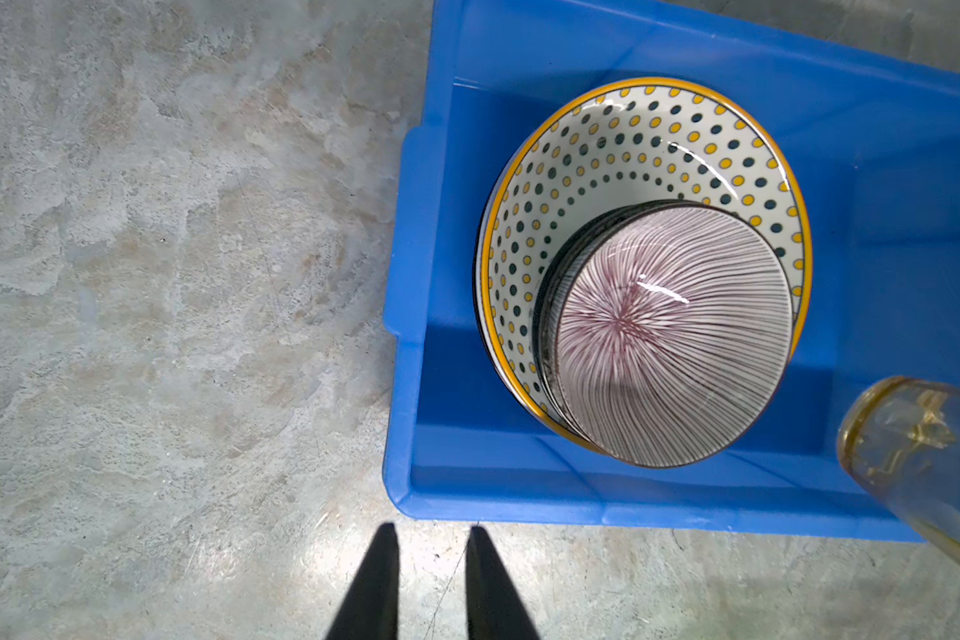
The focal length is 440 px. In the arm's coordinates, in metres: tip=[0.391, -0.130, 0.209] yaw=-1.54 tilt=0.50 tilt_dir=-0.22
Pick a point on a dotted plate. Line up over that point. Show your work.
Dotted plate: pixel (648, 138)
Going straight down, the gripper lands at: (394, 419)
Offset right in the image ≈ 0.160 m
Offset up in the image ≈ 0.142 m
Image right, in the arm's axes = (cos(yaw), sin(yaw)) = (cos(-1.54), sin(-1.54)) = (0.031, -1.000)
Image up, in the arm's axes = (-sin(yaw), cos(yaw)) = (1.000, 0.031)
Move = offset right × image right + offset up × image up = 0.160 × (0.031, -1.000) + 0.142 × (1.000, 0.031) = (0.147, -0.156) m
Target = tip + move = (0.391, -0.130) + (0.147, -0.156) = (0.538, -0.286) m
Distance to move = √(0.147² + (-0.156)²) = 0.214 m
Lined up before moving (within 0.02 m)? 0.214 ≥ 0.02, so no
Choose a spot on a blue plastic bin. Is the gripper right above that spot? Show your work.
Blue plastic bin: pixel (916, 148)
Going straight down, the gripper lands at: (394, 419)
Offset right in the image ≈ 0.360 m
Offset up in the image ≈ 0.145 m
Image right, in the arm's axes = (cos(yaw), sin(yaw)) = (cos(-1.54), sin(-1.54)) = (0.031, -1.000)
Image up, in the arm's axes = (-sin(yaw), cos(yaw)) = (1.000, 0.031)
Move = offset right × image right + offset up × image up = 0.360 × (0.031, -1.000) + 0.145 × (1.000, 0.031) = (0.156, -0.356) m
Target = tip + move = (0.391, -0.130) + (0.156, -0.356) = (0.547, -0.486) m
Distance to move = √(0.156² + (-0.356)²) = 0.389 m
Lined up (within 0.02 m)? 0.389 ≥ 0.02, so no
